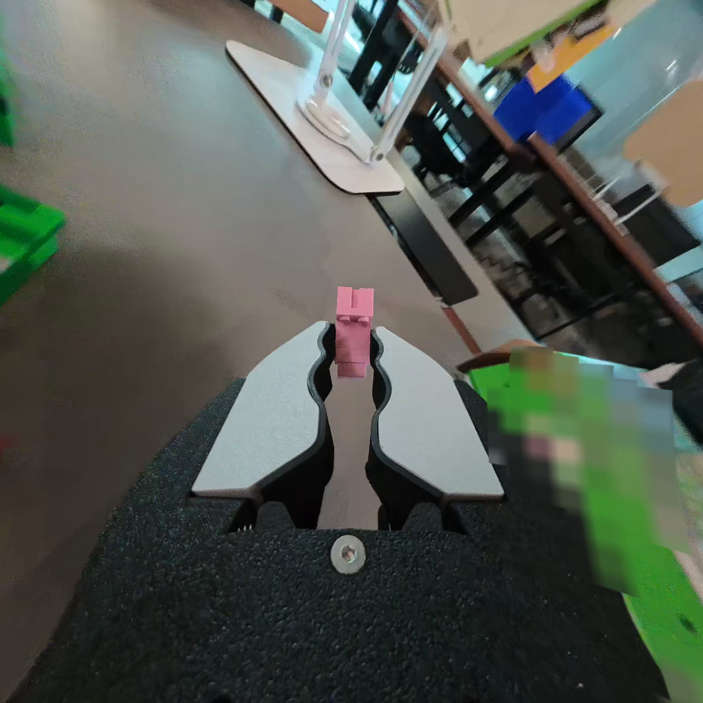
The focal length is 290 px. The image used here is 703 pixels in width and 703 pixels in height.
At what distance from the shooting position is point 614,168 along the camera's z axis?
2728 mm

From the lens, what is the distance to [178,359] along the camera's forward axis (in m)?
0.149

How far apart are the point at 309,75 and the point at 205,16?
0.454 ft

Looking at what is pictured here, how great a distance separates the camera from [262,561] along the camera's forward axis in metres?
0.048

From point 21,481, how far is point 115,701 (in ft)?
0.355

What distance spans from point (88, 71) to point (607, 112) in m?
4.008

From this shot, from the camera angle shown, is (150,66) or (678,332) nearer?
(150,66)

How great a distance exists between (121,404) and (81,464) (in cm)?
2.6

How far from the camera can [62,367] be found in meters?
0.123

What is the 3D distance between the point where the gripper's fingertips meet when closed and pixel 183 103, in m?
0.262

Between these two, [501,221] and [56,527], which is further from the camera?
[501,221]

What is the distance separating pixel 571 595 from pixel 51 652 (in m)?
0.079

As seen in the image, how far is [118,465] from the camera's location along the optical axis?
0.118 m

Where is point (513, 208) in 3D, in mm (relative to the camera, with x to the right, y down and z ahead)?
(880, -778, 1602)

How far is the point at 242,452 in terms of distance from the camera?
7.1 centimetres

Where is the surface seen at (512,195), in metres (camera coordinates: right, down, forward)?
(1.249, -1.212, 2.289)

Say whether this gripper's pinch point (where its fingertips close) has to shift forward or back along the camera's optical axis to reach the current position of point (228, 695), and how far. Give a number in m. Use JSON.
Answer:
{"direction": "back", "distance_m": 0.107}

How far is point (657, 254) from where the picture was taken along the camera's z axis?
1.715 m

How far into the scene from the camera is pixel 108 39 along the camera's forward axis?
0.757 ft

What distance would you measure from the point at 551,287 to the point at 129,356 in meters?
1.539

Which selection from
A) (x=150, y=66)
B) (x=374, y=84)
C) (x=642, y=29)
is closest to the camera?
(x=150, y=66)

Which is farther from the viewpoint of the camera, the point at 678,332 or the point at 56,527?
the point at 678,332

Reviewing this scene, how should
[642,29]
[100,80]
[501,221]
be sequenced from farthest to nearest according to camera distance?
[642,29]
[501,221]
[100,80]

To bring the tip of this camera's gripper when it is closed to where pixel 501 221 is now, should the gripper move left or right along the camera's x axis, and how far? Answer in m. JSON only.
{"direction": "right", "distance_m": 0.851}

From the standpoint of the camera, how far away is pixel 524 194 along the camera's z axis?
1.526 m

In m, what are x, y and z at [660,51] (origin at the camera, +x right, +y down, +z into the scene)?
(2.498, -2.421, 2.382)

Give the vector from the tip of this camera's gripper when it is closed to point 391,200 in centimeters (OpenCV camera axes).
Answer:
(5.2, -18.9, 24.4)
